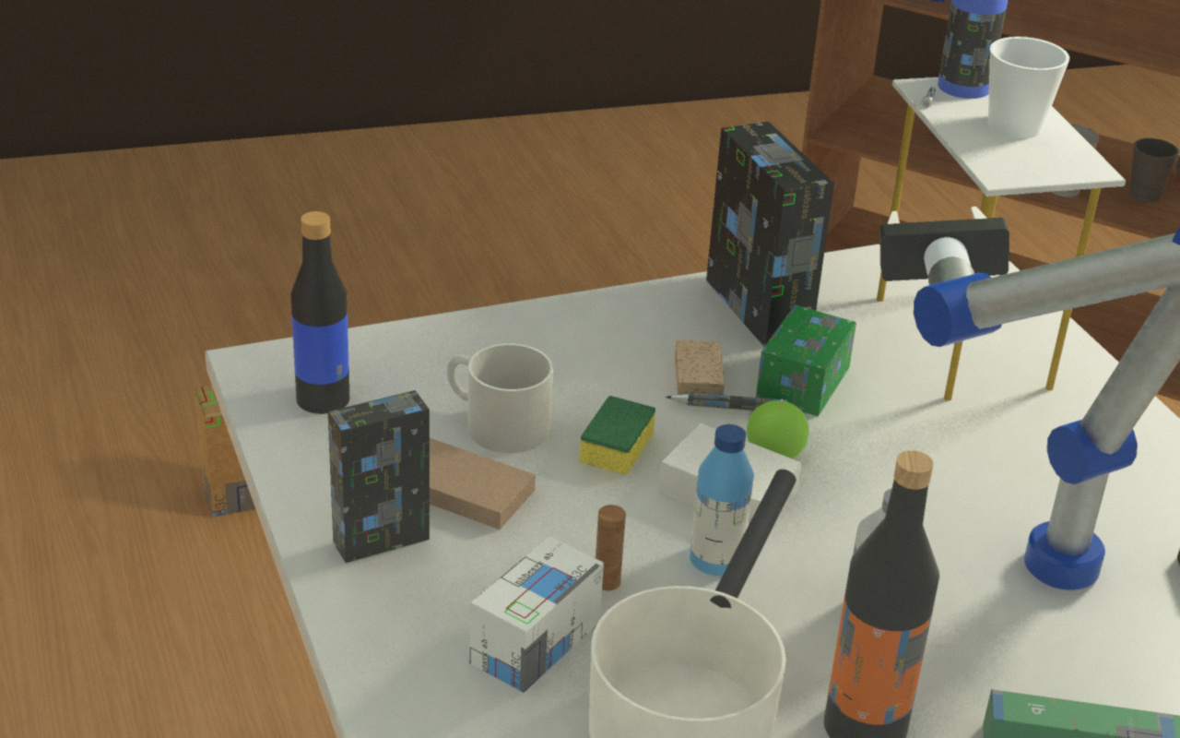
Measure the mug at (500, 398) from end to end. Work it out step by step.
Physical size ≈ 12.1 cm
Endpoints: (500, 344), (500, 451)
Size in the image = 451 − 344 = 107 px
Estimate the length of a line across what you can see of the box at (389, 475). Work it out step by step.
Physical size ≈ 9.7 cm
Endpoints: (330, 478), (429, 474)
Size in the image = √((429 − 330)² + (478 − 474)²) = 99 px
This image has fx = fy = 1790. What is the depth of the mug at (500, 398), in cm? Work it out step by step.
Depth = focal length × physical size / size in the image = 1790 × 12.1 / 107 = 202.4 cm
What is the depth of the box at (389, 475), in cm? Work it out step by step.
Depth = focal length × physical size / size in the image = 1790 × 9.7 / 99 = 175.4 cm
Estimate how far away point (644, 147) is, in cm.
451.3
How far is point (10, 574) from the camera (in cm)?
307.6
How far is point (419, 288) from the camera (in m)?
3.91
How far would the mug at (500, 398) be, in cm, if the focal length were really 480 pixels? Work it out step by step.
Depth = focal length × physical size / size in the image = 480 × 12.1 / 107 = 54.3 cm
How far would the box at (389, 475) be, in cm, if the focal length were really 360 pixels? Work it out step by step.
Depth = focal length × physical size / size in the image = 360 × 9.7 / 99 = 35.3 cm
